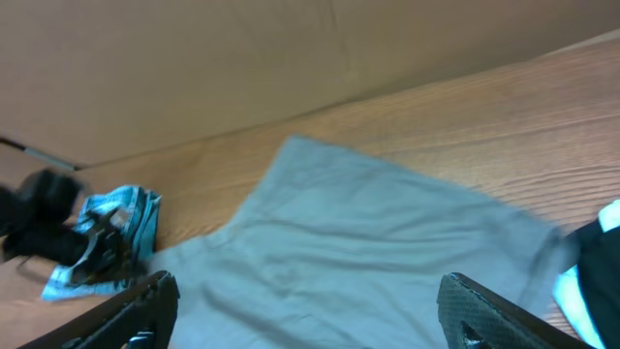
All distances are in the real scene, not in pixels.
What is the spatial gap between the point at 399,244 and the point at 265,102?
409mm

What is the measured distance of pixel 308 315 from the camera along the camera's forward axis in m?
0.502

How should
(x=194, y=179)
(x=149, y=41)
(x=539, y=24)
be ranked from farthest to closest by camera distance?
(x=194, y=179)
(x=539, y=24)
(x=149, y=41)

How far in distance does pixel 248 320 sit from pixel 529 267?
0.436 m

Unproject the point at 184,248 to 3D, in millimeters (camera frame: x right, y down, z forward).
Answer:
(-260, 160, 664)

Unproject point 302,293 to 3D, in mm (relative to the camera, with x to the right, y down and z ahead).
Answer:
(-7, 200, 524)

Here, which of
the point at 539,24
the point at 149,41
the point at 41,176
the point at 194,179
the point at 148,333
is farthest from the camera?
the point at 194,179

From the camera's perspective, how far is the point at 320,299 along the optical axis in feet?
1.669

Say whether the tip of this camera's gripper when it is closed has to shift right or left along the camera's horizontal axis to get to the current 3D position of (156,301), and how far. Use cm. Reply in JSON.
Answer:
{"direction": "left", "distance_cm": 3.9}

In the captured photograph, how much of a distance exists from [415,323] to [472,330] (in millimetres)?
420

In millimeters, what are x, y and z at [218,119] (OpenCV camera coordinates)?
(-213, -128, 753)

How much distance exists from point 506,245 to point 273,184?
1.400 ft

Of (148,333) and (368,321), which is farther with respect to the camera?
(368,321)

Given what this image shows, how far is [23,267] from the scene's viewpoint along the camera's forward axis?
83.0 centimetres

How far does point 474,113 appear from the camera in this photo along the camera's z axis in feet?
1.919

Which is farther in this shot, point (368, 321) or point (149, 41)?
point (149, 41)

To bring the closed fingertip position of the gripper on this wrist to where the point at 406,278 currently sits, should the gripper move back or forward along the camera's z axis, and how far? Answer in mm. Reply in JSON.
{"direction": "forward", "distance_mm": 383}

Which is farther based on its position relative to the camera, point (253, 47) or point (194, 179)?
point (194, 179)

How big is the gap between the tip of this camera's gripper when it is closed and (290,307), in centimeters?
46.5

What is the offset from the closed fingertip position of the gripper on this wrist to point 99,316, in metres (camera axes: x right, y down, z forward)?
(-0.043, -0.005, -0.031)

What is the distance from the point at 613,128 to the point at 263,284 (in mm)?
620

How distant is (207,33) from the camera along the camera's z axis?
0.514 metres

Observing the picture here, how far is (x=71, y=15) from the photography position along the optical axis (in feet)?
1.548

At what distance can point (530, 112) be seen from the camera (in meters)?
0.546

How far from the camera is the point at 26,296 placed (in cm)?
76.6

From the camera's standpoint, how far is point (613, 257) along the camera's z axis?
0.384 m

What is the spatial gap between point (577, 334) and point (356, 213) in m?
0.327
